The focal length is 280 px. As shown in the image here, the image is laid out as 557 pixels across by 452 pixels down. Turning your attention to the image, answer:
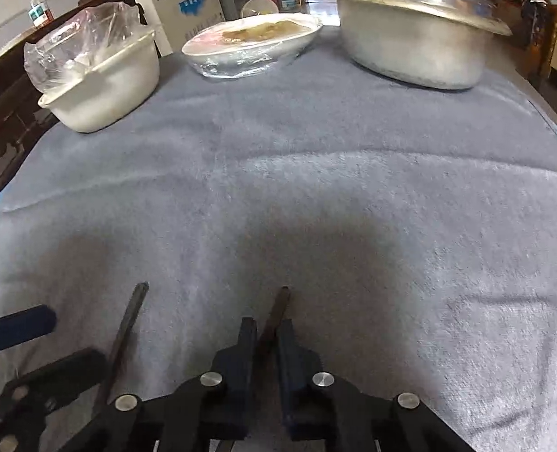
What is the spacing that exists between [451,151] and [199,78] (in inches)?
11.35

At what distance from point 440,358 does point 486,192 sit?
0.396ft

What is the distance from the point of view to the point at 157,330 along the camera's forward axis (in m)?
0.129

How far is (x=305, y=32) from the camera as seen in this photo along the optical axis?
274 mm

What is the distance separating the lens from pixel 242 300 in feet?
0.439

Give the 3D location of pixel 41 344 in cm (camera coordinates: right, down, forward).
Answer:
(-17.3, 8.1, 13.0)

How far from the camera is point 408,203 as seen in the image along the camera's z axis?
6.04 inches

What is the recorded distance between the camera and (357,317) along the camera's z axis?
0.397 feet

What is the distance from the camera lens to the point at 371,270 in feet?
0.438

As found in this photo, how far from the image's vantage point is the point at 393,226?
5.75 inches

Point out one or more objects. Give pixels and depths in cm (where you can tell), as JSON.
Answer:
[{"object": "lidded metal pot", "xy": [416, 38]}, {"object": "white basin", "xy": [107, 83], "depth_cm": 23.3}, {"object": "dark chopstick", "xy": [276, 309], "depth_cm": 12.9}, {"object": "grey cloth", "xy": [349, 208], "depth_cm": 15.7}, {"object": "wrapped dish", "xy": [250, 47], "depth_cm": 25.8}]

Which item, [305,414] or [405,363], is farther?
[405,363]

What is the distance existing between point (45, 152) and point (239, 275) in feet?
1.305

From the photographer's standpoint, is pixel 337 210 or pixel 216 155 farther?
pixel 216 155

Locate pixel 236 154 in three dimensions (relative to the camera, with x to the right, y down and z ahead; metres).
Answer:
(-0.030, -0.053, 0.198)

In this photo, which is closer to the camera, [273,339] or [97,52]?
[273,339]

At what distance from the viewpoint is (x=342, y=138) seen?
0.633 feet
